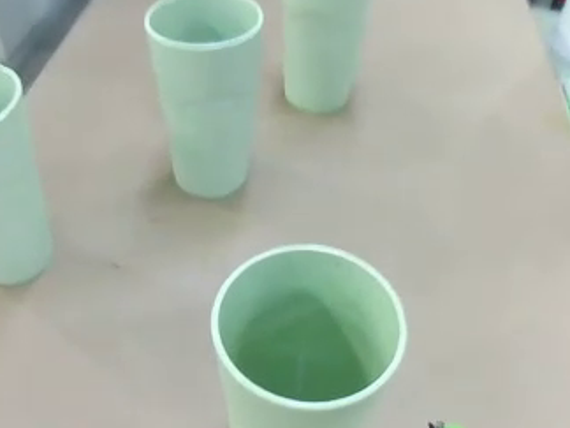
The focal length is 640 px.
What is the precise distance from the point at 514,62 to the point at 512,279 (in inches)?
13.55

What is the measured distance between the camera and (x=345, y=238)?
0.534 m

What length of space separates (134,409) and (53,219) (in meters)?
0.199

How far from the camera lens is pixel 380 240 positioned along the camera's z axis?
21.10 inches

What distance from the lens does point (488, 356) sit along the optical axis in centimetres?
46.4

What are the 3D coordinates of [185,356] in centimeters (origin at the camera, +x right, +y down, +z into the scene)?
(-7.1, 10.2, 44.7)

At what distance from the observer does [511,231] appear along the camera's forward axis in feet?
1.816

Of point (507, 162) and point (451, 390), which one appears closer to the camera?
point (451, 390)

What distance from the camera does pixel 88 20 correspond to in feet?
2.503

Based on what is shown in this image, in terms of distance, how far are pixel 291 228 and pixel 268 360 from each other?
0.634 ft

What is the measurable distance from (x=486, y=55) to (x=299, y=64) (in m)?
0.278

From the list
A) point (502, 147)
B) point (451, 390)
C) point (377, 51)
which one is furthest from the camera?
point (377, 51)

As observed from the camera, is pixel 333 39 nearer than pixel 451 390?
No

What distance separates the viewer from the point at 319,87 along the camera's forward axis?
62.5cm

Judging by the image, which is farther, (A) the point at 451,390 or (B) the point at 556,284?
(B) the point at 556,284

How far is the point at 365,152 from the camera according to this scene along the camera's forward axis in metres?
0.610

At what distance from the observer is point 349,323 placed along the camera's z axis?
13.02 inches

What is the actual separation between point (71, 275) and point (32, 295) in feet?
0.116

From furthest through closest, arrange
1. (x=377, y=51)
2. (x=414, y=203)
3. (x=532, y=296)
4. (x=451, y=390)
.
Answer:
(x=377, y=51)
(x=414, y=203)
(x=532, y=296)
(x=451, y=390)

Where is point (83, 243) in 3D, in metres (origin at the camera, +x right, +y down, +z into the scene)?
(-0.167, 0.024, 0.513)

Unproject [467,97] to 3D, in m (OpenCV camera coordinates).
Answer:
(0.203, -0.129, 0.685)

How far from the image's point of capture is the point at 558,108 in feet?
2.260

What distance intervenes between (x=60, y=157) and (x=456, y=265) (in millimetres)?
376
